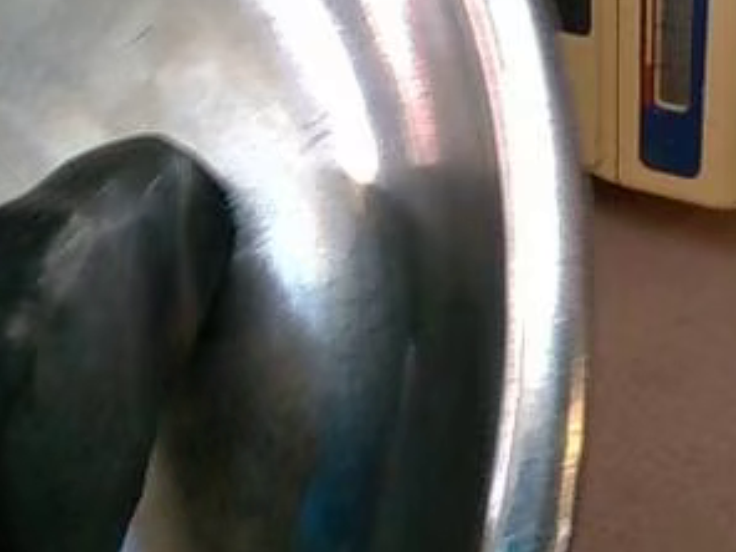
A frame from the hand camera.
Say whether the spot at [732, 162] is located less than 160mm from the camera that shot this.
no
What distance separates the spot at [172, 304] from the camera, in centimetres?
Roughly 9.2cm from the viewpoint.
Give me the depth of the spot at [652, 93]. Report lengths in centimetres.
About 25.5cm.
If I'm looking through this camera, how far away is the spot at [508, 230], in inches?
Roughly 2.9in.
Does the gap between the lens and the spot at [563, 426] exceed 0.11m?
no
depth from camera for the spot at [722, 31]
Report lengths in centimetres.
The spot at [722, 31] sits about 23.5cm away.
